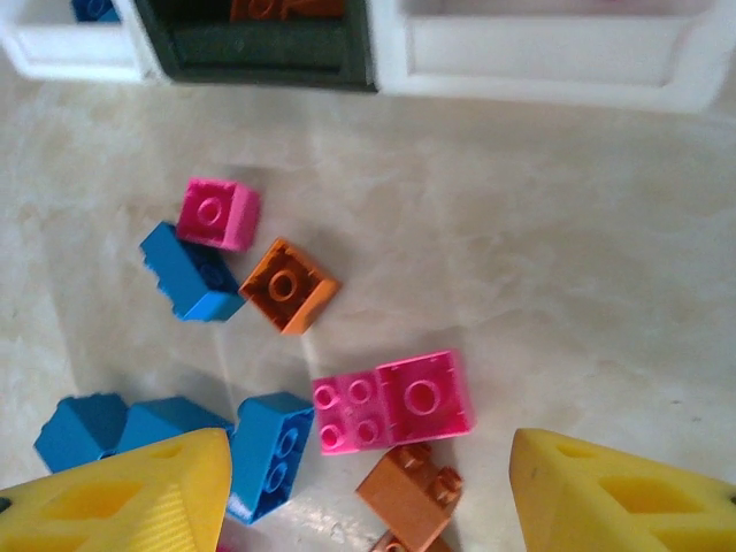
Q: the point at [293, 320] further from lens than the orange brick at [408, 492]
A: yes
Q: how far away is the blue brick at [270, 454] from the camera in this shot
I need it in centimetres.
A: 18.3 cm
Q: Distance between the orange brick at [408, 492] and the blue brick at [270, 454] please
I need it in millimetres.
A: 59 mm
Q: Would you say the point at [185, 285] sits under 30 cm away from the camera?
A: yes
